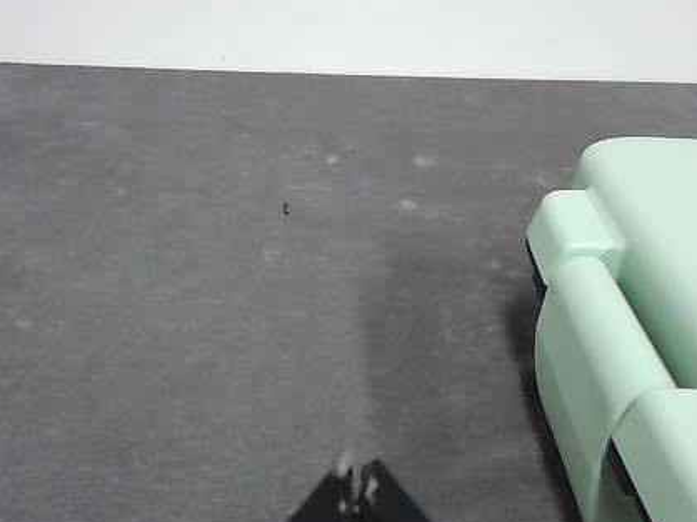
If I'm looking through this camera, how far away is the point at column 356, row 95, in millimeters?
648

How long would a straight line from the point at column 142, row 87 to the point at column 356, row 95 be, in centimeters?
17.9

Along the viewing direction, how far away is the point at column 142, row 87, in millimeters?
647

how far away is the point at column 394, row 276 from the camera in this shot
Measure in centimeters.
39.8

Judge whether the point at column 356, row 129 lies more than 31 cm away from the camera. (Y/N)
Y

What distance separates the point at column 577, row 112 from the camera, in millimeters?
628

